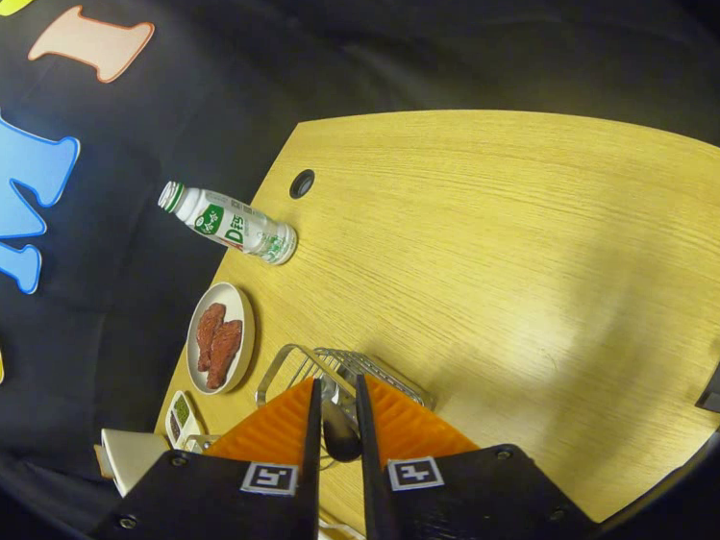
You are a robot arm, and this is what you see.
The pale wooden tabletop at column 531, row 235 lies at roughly 231 millimetres from the camera.
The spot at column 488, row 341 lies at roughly 227 millimetres from the camera.
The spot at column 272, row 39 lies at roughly 480 millimetres from the camera.
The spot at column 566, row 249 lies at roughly 207 millimetres from the camera.
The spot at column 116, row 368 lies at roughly 533 millimetres from the camera.
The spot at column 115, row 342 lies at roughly 526 millimetres from the camera.
